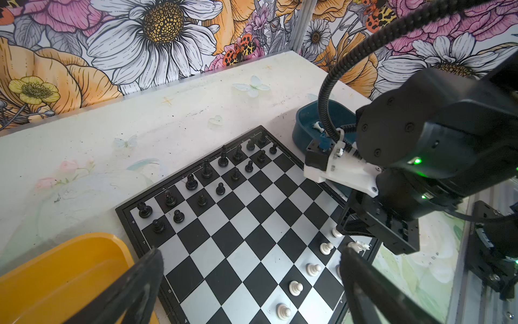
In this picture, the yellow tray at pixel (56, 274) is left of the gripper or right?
left

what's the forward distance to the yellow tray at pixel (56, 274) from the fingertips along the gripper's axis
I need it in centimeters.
7.4

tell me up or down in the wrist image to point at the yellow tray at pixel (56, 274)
down

